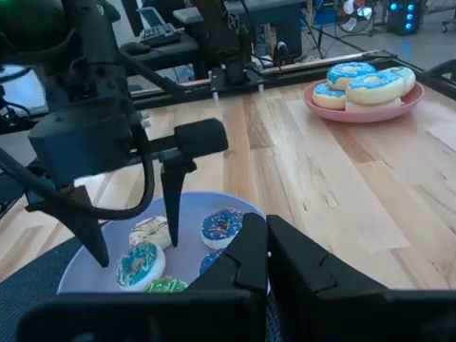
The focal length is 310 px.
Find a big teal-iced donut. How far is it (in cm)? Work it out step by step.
Position in the image: (374, 88)
Endpoints: (347, 94), (404, 83)
Apparent size = √((404 - 347)² + (94 - 83)²) = 58 px
True size ≈ 8.4 cm
Depth = focal length × true size / apparent size = 310 × 8.4 / 58 = 44.9 cm
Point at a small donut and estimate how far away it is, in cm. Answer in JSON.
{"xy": [141, 267], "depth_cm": 27.0}
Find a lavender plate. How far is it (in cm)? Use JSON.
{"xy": [87, 278], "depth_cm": 28.0}
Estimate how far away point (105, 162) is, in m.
0.184
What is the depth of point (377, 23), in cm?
380.0
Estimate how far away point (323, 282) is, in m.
0.061
